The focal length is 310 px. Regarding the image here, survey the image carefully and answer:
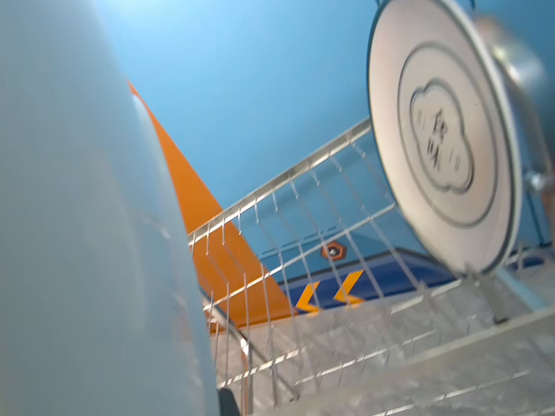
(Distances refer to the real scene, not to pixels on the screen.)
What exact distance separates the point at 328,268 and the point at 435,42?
459mm

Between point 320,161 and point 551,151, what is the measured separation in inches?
8.10

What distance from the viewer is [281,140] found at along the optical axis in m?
0.49

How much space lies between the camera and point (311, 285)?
65.1cm

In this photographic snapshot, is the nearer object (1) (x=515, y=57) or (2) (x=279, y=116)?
(1) (x=515, y=57)

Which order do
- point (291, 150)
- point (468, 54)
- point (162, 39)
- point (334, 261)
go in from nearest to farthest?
point (468, 54), point (162, 39), point (291, 150), point (334, 261)

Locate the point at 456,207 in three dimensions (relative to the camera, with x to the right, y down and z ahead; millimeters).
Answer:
(115, 1, 244)

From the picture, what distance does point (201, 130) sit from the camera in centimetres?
49.4

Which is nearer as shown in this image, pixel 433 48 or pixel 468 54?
pixel 468 54

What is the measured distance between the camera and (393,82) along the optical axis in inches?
10.71

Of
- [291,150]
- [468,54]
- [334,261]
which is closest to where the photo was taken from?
[468,54]

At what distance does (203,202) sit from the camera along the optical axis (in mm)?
572

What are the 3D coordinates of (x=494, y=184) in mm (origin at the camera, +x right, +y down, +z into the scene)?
(105, -10, 189)

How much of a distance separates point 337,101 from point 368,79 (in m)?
0.16

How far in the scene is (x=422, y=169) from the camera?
27.4 centimetres

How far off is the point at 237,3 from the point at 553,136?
0.34 m

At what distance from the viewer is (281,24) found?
41.1 cm

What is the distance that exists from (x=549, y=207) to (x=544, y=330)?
3.52 inches

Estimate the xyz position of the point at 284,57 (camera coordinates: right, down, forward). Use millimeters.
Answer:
(4, -181, 430)

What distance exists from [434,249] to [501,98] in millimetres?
139

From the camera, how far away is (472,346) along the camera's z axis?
0.505ft

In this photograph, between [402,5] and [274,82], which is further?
[274,82]

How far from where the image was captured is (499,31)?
18.9 centimetres
